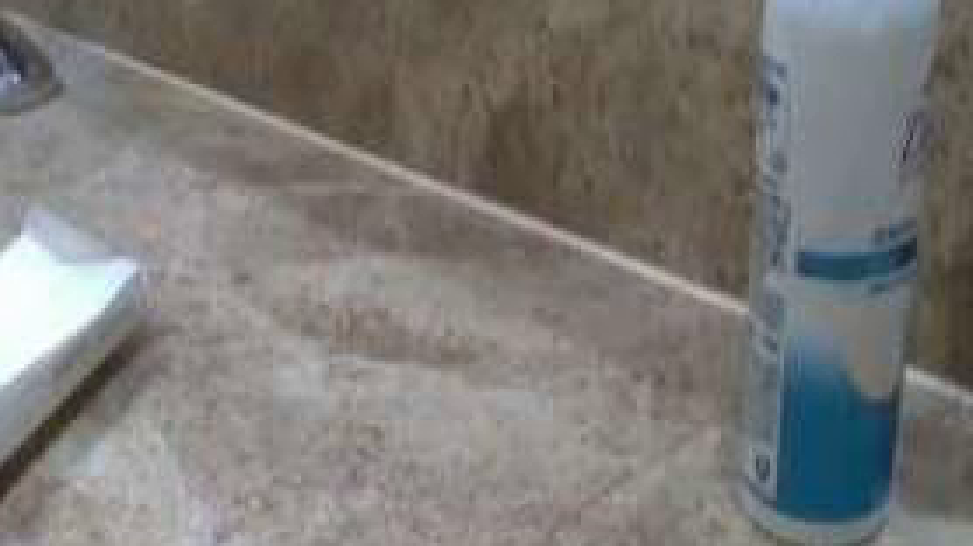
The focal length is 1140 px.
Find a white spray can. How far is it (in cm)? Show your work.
Pixel: (834, 159)
Edge pixels: (759, 147), (923, 159)
Apparent size = sqrt((923 - 759)^2 + (159 - 147)^2) = 164 px
Actual size ≈ 3.5 cm
Distance = focal length * actual size / apparent size = 1140 * 3.5 / 164 = 24.3 cm
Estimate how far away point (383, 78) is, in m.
0.50
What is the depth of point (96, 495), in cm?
34.5
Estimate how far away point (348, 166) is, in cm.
51.1
